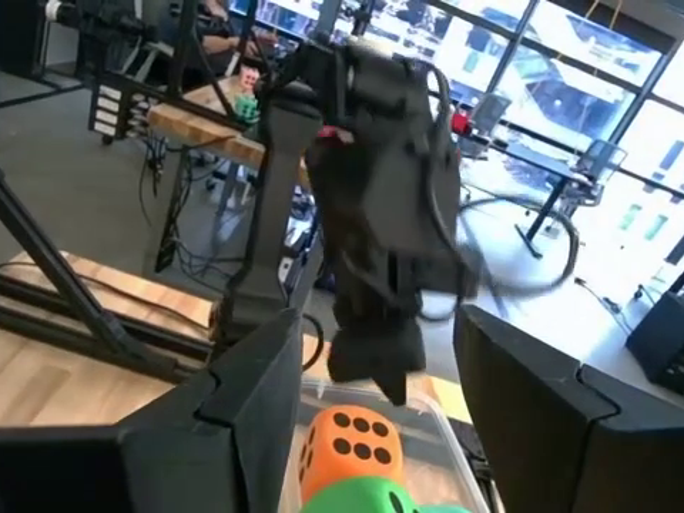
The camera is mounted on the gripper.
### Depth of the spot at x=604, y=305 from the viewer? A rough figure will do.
379 cm

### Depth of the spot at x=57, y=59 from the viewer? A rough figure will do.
365 cm

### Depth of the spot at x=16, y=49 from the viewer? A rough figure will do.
333 cm

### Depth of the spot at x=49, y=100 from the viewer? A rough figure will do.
336 cm

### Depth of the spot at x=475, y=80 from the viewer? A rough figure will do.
444 cm

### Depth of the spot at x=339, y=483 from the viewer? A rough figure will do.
31 cm

